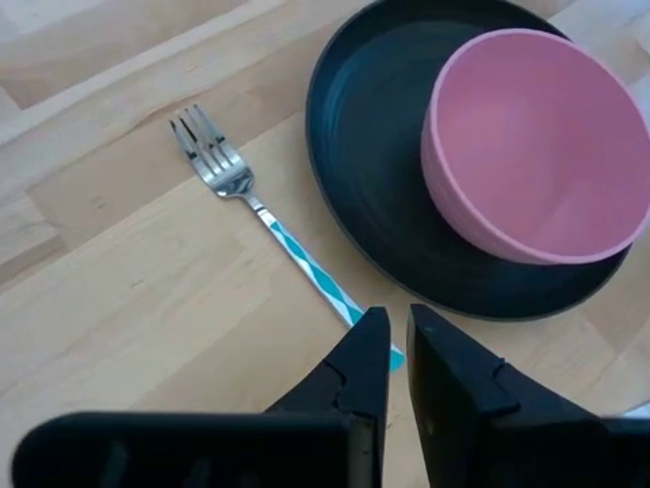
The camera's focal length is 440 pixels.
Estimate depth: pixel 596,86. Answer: 27.8 centimetres
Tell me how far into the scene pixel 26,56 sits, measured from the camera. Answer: 29.1 centimetres
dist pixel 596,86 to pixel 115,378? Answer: 34.6 centimetres
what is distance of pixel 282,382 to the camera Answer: 26.4 centimetres
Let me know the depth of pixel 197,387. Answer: 25.5 centimetres
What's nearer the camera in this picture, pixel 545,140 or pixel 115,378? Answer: Pixel 115,378
